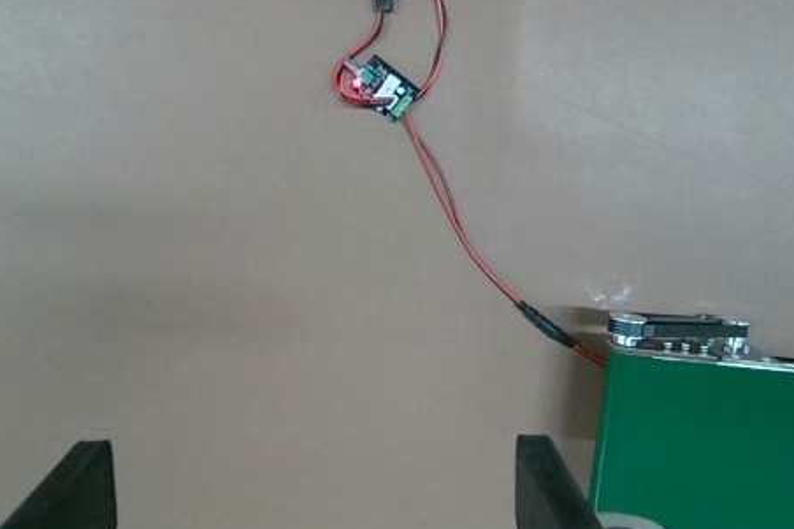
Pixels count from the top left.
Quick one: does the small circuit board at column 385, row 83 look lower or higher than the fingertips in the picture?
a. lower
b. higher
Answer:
b
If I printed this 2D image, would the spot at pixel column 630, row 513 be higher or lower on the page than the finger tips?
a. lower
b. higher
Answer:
a
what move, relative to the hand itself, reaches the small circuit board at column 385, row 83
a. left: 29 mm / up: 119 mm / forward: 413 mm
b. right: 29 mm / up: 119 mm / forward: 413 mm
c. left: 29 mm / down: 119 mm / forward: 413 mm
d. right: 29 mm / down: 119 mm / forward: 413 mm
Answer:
b
